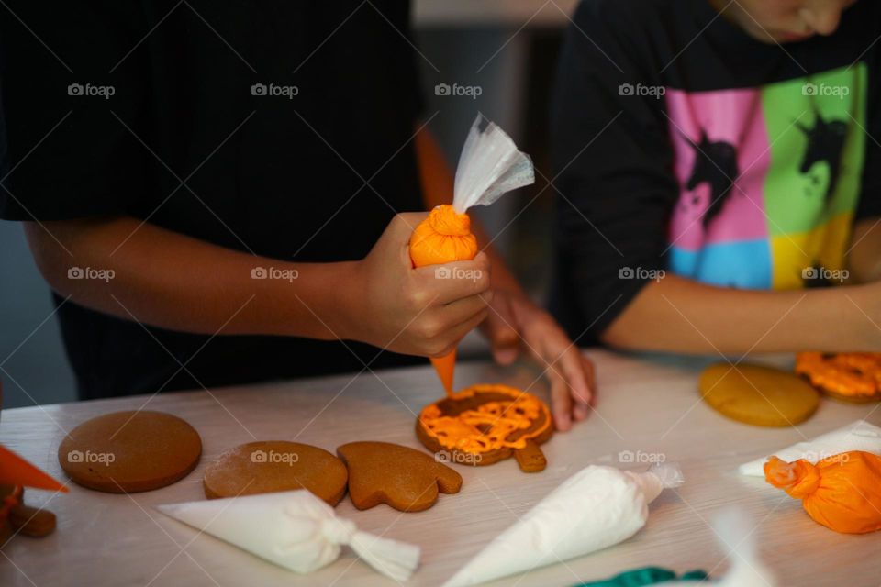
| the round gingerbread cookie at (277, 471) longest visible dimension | 84 millimeters |
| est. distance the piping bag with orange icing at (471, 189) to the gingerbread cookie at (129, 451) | 258 millimeters |
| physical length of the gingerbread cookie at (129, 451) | 86 millimeters |
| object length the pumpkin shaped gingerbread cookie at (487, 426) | 88 millimeters |
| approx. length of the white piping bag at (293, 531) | 144 millimeters |
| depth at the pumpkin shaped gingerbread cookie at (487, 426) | 808 millimeters |
